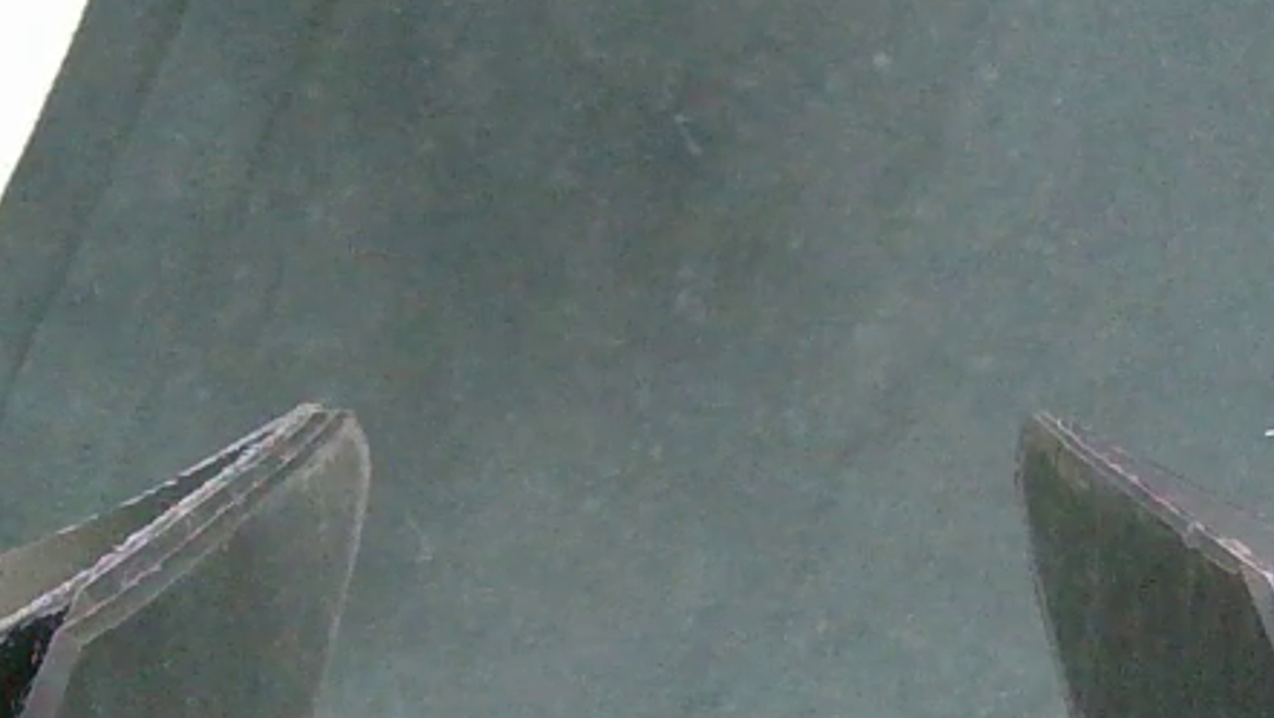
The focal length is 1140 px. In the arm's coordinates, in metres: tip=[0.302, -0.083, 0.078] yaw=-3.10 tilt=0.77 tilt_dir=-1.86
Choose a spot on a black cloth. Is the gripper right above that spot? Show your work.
Black cloth: at (701, 61)
Where the gripper would land: (587, 346)
Error right in the image ~ 0.021 m
Error up in the image ~ 0.052 m
Image right, in the arm's axes = (cos(yaw), sin(yaw)) = (cos(-3.10), sin(-3.10)) = (-0.999, -0.042)
Image up, in the arm's axes = (-sin(yaw), cos(yaw)) = (0.042, -0.999)
Move = error right * image right + error up * image up = 0.021 * (-0.999, -0.042) + 0.052 * (0.042, -0.999) = (-0.019, -0.053) m
Target = tip + move = (0.302, -0.083) + (-0.019, -0.053) = (0.283, -0.136) m
Length of the move = sqrt((-0.019)**2 + (-0.053)**2) = 0.056 m
Lined up (within 0.02 m)? 0.056 >= 0.02, so no
